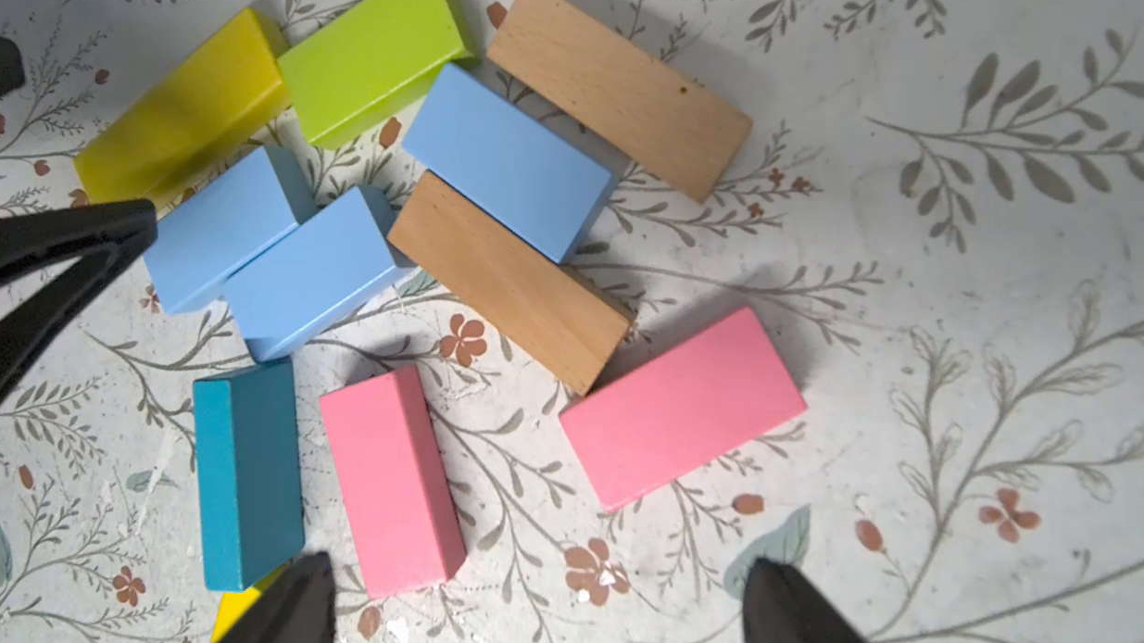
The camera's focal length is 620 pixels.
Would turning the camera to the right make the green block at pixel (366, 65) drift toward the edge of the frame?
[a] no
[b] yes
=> [b] yes
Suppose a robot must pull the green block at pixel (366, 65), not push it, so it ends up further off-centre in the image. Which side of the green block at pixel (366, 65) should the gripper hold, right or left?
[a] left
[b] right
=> [a] left
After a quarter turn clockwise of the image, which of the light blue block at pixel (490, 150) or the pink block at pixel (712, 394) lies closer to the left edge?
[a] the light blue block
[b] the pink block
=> [b] the pink block
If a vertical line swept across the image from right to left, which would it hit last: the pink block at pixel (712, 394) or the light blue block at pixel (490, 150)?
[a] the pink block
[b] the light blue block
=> [b] the light blue block
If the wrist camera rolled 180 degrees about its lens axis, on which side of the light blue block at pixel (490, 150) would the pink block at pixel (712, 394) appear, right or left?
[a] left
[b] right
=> [a] left
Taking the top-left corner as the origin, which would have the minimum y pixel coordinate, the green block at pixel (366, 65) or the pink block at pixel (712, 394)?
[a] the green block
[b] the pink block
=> [a] the green block
